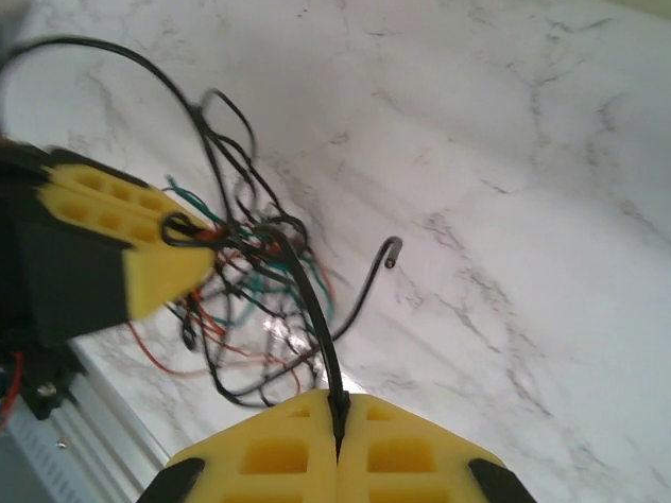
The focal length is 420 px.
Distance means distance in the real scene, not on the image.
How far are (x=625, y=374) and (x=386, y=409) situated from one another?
0.18 meters

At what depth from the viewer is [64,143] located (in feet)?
1.32

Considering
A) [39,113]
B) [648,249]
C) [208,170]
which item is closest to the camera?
[648,249]

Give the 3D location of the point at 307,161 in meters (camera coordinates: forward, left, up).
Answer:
(0.287, 0.019, 0.061)

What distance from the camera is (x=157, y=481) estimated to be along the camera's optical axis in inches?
2.31

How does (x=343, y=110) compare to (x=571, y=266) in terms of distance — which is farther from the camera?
(x=343, y=110)

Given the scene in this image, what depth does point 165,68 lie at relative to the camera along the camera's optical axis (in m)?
0.35

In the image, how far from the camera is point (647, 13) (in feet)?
0.69

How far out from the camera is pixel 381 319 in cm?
25.8

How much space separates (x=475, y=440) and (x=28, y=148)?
0.25 m

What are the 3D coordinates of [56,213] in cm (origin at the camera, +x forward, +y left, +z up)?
(13.9, 9.3, 1.3)

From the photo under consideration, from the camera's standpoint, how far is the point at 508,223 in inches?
9.10

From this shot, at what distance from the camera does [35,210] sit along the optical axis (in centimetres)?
13.5

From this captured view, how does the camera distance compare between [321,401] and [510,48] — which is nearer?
[321,401]

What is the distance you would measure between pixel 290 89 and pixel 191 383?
23.1 centimetres

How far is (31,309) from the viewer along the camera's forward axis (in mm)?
150

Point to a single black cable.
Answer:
(320, 331)

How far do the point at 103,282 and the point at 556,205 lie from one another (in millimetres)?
216
